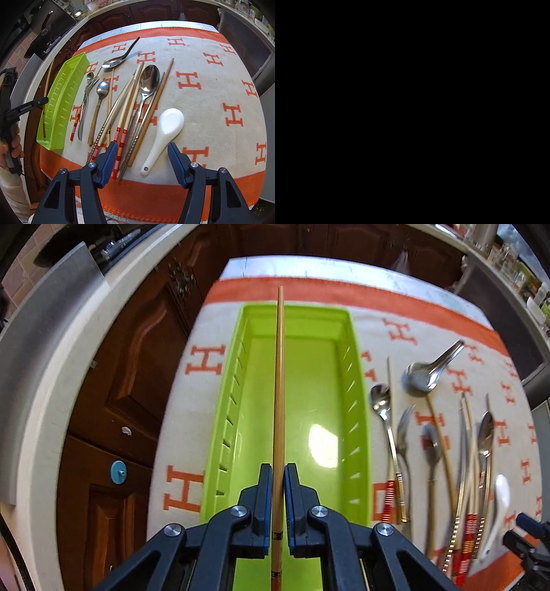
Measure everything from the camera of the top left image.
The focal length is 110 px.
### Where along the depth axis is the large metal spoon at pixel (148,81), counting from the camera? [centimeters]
19

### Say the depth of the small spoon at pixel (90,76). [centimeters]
25

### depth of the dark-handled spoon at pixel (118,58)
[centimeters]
24

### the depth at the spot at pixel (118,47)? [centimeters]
28

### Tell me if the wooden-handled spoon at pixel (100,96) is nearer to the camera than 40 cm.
yes

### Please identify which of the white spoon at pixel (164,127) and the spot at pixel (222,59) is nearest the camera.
white spoon at pixel (164,127)

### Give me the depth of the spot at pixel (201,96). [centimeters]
17

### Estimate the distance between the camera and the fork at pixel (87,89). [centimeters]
24

